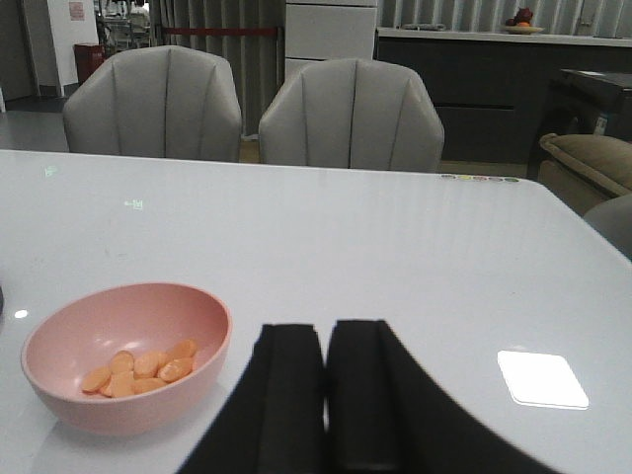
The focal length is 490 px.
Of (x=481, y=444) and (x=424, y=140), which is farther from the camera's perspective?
(x=424, y=140)

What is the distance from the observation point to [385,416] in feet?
0.290

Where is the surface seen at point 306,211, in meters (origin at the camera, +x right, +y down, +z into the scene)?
(-0.010, -0.020, 0.711)

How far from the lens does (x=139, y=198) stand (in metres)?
0.732

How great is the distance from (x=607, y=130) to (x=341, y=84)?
914 mm

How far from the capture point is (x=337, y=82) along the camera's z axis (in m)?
1.306

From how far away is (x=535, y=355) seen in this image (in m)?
0.426

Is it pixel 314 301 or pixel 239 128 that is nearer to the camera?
pixel 314 301

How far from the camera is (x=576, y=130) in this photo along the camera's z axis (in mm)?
1747

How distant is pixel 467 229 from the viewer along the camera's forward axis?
67.2 centimetres

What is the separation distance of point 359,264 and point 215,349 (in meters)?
0.236

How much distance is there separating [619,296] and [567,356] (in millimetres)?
151

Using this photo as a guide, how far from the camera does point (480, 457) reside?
0.069 m

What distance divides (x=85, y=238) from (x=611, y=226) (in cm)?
69.6

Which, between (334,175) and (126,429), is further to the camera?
(334,175)

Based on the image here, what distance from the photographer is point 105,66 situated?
4.365 ft

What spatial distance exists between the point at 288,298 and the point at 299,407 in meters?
0.406

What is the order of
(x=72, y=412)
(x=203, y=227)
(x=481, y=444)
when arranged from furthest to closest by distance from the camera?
1. (x=203, y=227)
2. (x=72, y=412)
3. (x=481, y=444)

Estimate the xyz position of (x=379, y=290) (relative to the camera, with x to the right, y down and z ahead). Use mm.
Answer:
(70, 69, 514)

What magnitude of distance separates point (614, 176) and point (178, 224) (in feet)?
3.739

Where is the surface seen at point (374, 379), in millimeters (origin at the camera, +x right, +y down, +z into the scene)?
(12, 31, 98)

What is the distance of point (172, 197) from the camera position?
2.447 ft

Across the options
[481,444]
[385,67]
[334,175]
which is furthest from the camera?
[385,67]
